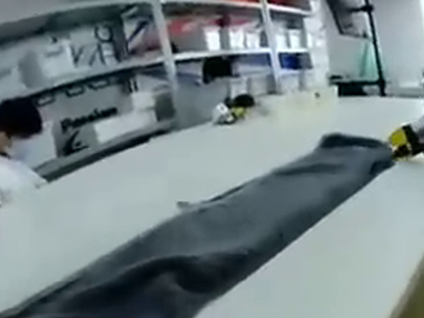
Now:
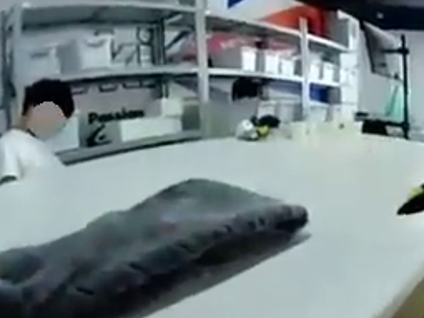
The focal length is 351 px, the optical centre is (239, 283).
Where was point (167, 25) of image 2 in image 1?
[124, 19]
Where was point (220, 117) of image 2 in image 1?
[193, 102]
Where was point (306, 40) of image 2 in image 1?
[268, 11]
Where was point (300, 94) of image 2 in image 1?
[269, 65]
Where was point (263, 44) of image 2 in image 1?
[224, 21]
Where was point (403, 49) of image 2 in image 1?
[367, 6]
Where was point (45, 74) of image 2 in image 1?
[9, 92]
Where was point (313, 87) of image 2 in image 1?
[282, 56]
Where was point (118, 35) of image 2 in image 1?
[77, 39]
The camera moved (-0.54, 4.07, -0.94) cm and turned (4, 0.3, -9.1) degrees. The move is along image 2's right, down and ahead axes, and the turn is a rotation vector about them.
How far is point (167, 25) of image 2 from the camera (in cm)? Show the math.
Match in image 1: (124, 19)
Lens distortion: too large to triangulate
Depth: about 324.4 cm
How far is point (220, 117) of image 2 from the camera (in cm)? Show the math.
Match in image 1: (193, 102)
Lens distortion: too large to triangulate
Depth: about 285.4 cm
